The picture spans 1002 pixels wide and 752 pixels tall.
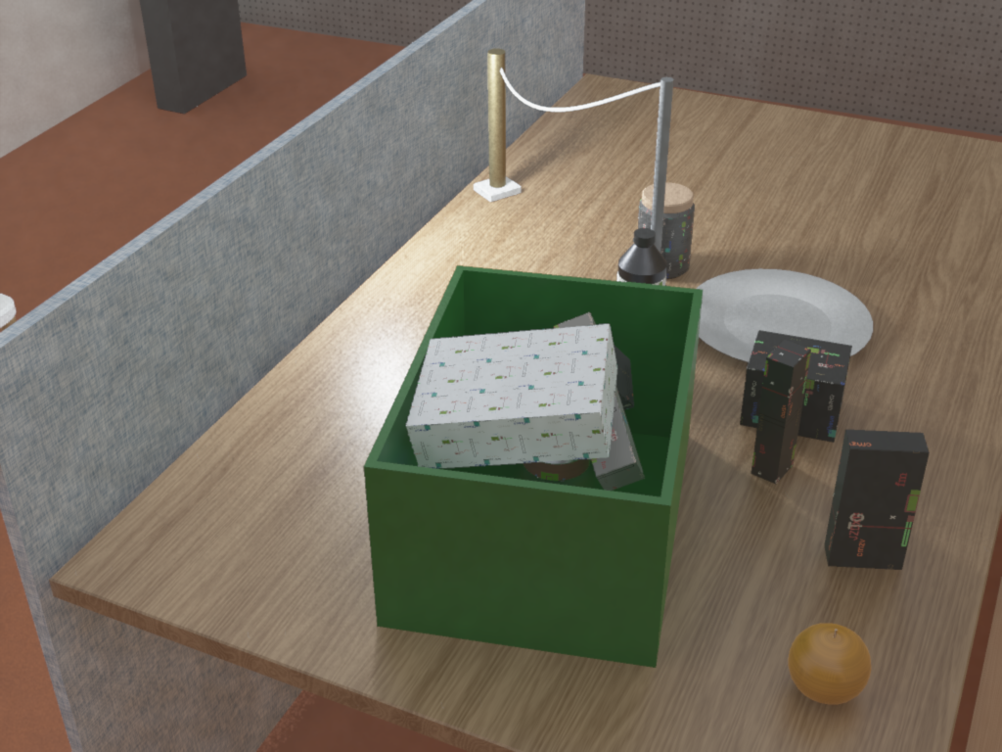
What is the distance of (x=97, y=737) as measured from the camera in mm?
1641

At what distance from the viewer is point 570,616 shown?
1327mm

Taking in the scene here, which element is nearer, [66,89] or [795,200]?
[795,200]

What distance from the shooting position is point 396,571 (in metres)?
1.341

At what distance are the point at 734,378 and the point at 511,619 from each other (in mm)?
581

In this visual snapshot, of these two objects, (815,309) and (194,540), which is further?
(815,309)

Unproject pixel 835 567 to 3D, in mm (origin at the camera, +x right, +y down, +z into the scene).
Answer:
(377, 216, 1466)

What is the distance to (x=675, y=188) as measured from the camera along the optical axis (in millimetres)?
1958

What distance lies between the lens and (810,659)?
4.166 ft

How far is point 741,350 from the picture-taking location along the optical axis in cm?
180.8

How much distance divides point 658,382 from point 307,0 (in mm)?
3416

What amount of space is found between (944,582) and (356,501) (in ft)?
2.240

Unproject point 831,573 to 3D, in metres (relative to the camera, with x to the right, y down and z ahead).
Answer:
(0.371, 0.221, 1.458)

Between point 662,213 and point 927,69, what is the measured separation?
241.8 cm

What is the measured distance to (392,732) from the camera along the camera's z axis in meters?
2.084

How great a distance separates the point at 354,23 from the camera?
4602 mm

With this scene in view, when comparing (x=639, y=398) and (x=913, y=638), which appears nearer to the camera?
(x=913, y=638)

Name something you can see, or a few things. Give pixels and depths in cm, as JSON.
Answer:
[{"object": "box", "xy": [875, 498], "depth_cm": 140.5}]
